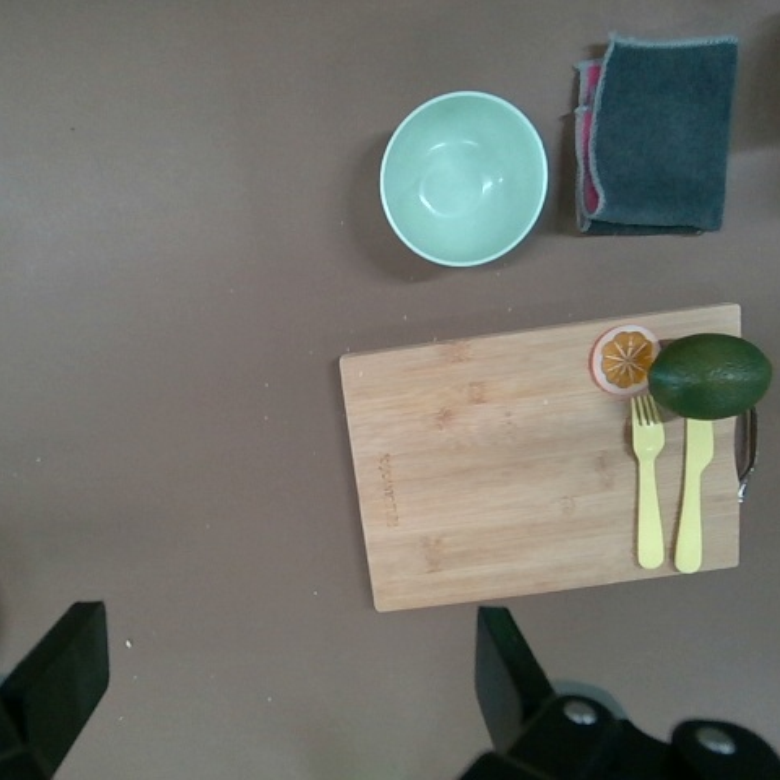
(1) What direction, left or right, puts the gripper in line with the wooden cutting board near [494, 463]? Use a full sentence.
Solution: With respect to the fingers, the wooden cutting board is located on the right.
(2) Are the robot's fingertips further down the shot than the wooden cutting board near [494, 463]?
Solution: Yes.
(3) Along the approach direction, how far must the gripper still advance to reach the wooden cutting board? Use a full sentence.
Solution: Looking down the gripper's axis, the fingertips are behind the wooden cutting board by 37.0 cm.
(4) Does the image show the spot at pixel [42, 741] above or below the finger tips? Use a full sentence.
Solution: The spot at pixel [42, 741] appears below the finger tips in the image.
